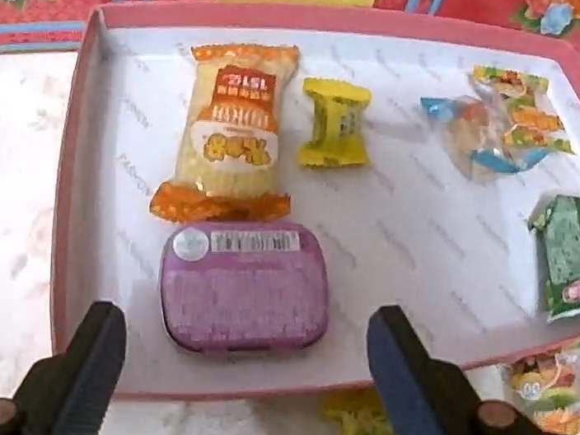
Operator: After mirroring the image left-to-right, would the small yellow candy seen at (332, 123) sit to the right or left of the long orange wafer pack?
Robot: left
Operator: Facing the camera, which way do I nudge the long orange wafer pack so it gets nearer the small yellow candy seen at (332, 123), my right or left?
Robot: left
